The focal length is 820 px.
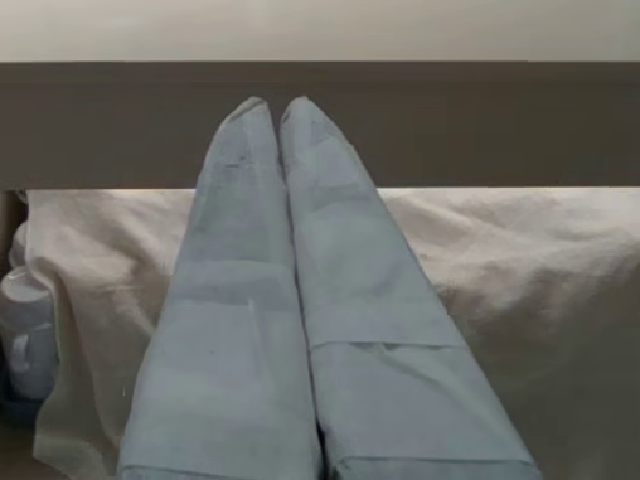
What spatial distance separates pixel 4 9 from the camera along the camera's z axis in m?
0.527

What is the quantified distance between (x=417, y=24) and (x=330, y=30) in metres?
0.058

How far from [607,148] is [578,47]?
2.89 inches

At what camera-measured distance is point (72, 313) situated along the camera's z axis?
775mm

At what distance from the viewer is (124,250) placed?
2.635 ft

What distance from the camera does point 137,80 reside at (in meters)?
0.489

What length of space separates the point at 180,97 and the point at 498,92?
198 mm

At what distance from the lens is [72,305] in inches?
30.45

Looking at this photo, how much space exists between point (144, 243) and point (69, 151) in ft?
0.942

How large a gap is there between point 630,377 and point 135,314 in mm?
479

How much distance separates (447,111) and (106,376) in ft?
1.487

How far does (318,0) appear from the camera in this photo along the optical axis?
1.852 ft

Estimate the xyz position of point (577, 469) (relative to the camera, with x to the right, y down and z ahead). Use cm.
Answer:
(24.6, 22.2, 86.3)

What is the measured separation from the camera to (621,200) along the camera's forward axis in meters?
0.862

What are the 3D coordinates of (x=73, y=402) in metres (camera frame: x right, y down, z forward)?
(-0.247, 0.162, 0.806)

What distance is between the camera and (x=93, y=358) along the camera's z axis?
2.605 ft

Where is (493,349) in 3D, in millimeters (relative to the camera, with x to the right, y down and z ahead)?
(161, 103, 826)

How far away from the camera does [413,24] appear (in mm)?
541
